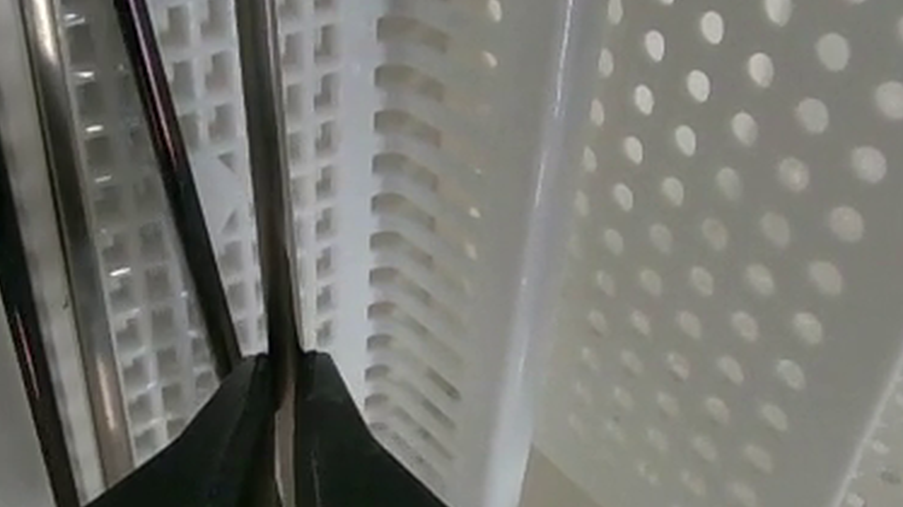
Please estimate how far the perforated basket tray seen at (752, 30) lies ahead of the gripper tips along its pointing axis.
2.5 cm
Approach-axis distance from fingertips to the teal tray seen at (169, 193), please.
Teal tray not visible
